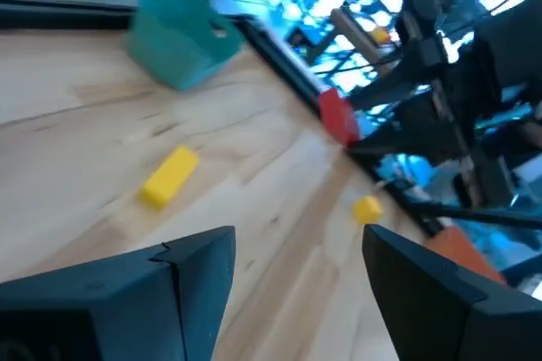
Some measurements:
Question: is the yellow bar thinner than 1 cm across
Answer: No.

